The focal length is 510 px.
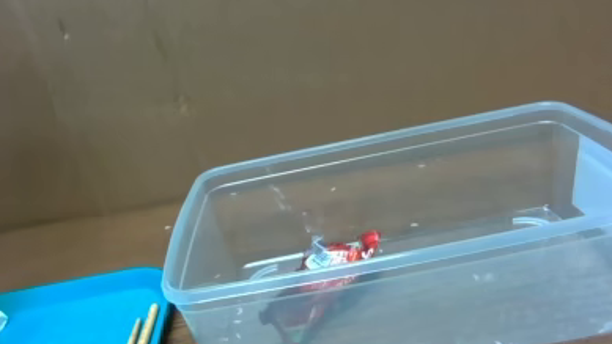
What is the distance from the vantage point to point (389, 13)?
563 mm

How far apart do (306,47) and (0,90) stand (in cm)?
36.3

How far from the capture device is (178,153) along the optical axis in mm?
630

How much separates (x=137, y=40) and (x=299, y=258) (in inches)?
12.18

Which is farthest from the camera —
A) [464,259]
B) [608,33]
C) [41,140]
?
[41,140]

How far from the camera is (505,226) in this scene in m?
0.456

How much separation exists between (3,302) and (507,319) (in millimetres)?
449

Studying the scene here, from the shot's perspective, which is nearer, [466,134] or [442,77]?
[466,134]

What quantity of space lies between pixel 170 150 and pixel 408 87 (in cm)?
29.5

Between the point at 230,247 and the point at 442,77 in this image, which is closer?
the point at 230,247

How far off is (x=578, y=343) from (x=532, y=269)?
7.7 cm

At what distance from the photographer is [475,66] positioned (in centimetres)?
58.7

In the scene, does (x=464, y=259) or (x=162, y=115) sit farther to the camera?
(x=162, y=115)

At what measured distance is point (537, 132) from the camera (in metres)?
0.435

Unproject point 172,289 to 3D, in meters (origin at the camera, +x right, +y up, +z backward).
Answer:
(-0.077, -0.068, -0.288)

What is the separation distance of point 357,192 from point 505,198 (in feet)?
0.441

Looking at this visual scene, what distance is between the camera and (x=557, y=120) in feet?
1.388

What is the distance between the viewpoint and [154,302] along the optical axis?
44.6cm

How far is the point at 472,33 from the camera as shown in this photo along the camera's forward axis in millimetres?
572

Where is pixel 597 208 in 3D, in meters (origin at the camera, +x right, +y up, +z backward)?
(0.223, -0.028, -0.394)

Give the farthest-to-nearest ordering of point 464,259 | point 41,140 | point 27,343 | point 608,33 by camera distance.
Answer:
point 41,140 → point 608,33 → point 27,343 → point 464,259

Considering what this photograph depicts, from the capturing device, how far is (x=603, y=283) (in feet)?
0.983

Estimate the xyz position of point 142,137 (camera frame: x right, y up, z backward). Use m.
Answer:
(-0.200, 0.042, -0.621)
